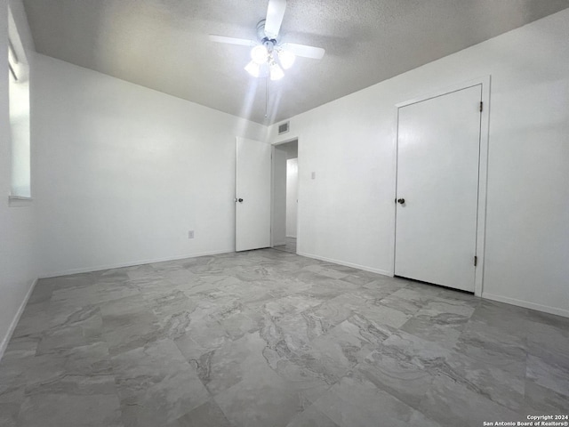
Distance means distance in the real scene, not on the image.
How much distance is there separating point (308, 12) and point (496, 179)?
2.23m

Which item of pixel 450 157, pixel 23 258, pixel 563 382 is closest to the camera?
pixel 563 382

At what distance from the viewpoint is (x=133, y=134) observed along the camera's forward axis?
2.96 m

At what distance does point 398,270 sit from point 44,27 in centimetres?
437

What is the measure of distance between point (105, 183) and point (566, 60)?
186 inches

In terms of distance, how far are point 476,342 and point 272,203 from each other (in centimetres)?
362

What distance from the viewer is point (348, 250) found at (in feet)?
10.3

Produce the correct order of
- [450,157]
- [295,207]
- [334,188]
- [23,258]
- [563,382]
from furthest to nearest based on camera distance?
1. [295,207]
2. [334,188]
3. [450,157]
4. [23,258]
5. [563,382]

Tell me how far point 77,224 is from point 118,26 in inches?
85.5

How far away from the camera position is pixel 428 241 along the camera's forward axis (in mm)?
2436

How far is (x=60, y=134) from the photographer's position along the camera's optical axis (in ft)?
8.15

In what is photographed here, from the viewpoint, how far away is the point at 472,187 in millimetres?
2139

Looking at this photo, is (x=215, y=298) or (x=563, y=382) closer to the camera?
(x=563, y=382)

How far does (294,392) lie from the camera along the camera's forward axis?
987 mm

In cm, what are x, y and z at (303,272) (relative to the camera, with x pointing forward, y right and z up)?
(282, 25, -77)

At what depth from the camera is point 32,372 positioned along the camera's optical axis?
42.6 inches

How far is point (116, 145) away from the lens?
2838 mm

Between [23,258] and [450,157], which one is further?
[450,157]

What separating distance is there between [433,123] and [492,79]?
0.54 m

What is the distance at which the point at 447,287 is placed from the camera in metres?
2.31

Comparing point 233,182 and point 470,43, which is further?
point 233,182

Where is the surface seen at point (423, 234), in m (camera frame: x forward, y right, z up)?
(2.46, 1.58, -0.24)

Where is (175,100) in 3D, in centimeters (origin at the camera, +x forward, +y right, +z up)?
(328, -165, 171)
